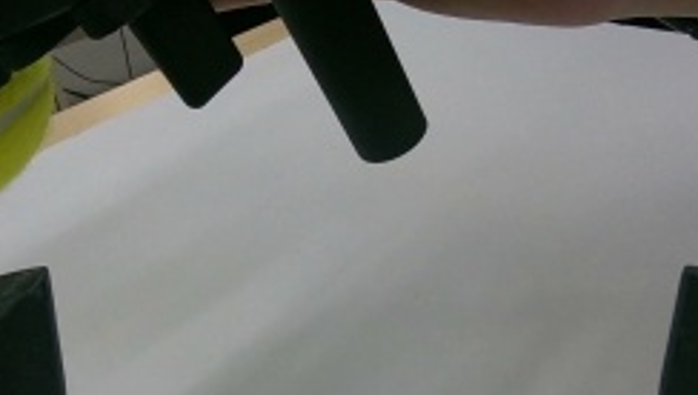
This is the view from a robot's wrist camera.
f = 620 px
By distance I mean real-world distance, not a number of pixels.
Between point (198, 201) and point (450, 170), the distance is 16 centimetres.
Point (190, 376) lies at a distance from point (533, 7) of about 20 centimetres.
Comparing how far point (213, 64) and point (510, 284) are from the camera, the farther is point (510, 284).
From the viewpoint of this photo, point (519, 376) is 26 centimetres away.
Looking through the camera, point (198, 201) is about 38 centimetres away.
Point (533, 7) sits 16 centimetres from the camera.
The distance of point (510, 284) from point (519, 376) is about 6 centimetres.
